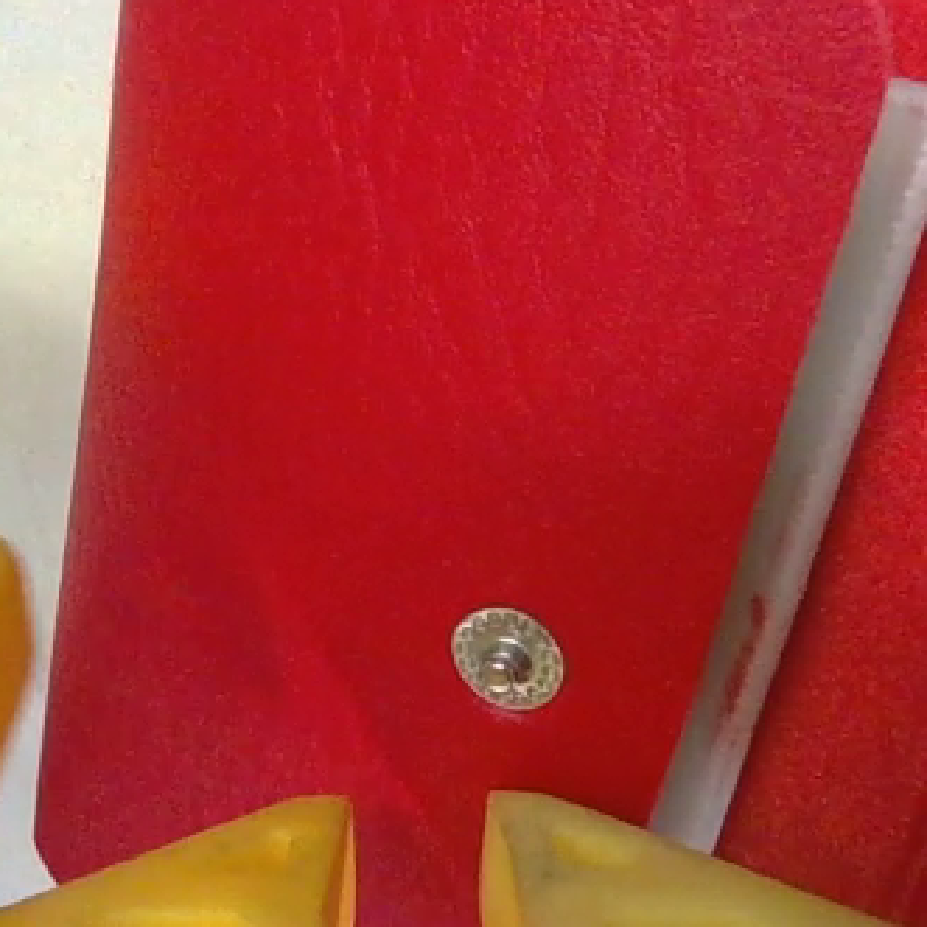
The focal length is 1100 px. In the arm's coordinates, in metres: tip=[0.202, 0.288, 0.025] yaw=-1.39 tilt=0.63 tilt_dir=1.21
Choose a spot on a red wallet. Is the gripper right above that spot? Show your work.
Red wallet: at (483, 197)
Going straight down, the gripper lands at: (481, 807)
Error right in the image ~ 0.001 m
Error up in the image ~ 0.055 m
Image right, in the arm's axes = (cos(yaw), sin(yaw)) = (cos(-1.39), sin(-1.39)) = (0.180, -0.984)
Image up, in the arm's axes = (-sin(yaw), cos(yaw)) = (0.984, 0.180)
Move = error right * image right + error up * image up = 0.001 * (0.180, -0.984) + 0.055 * (0.984, 0.180) = (0.054, 0.009) m
New position = tip + move = (0.202, 0.288) + (0.054, 0.009) = (0.256, 0.297) m
Length of the move = sqrt(0.054**2 + 0.009**2) = 0.055 m
Lined up (within 0.02 m)? 0.055 >= 0.02, so no
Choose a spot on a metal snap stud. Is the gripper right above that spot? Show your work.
Metal snap stud: at (513, 665)
Going straight down, the gripper lands at: (481, 807)
Error right in the image ~ 0.004 m
Error up in the image ~ 0.015 m
Image right, in the arm's axes = (cos(yaw), sin(yaw)) = (cos(-1.39), sin(-1.39)) = (0.180, -0.984)
Image up, in the arm's axes = (-sin(yaw), cos(yaw)) = (0.984, 0.180)
Move = error right * image right + error up * image up = 0.004 * (0.180, -0.984) + 0.015 * (0.984, 0.180) = (0.015, -0.001) m
New position = tip + move = (0.202, 0.288) + (0.015, -0.001) = (0.217, 0.287) m
Length of the move = sqrt(0.015**2 + (-0.001)**2) = 0.015 m
Lined up (within 0.02 m)? 0.015 < 0.02, so yes
